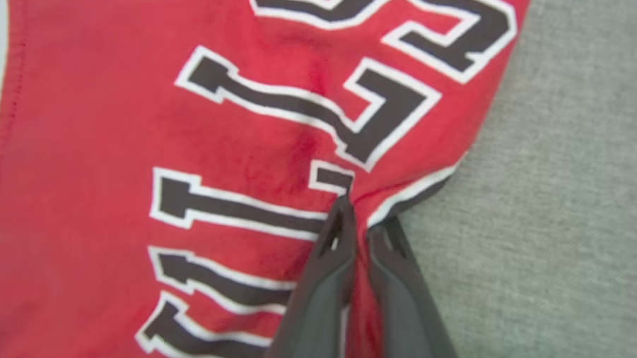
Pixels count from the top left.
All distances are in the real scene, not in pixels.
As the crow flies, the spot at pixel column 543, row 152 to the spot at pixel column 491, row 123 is 1.7cm.
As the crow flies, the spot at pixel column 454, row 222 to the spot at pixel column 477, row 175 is 1.5cm.
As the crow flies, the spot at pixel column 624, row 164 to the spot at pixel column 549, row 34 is 4.5cm.
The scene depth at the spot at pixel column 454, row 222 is 9.4cm.
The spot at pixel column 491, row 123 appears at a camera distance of 9.7cm.
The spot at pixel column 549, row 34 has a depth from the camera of 9.9cm.
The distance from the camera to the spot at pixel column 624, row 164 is 8.6cm.
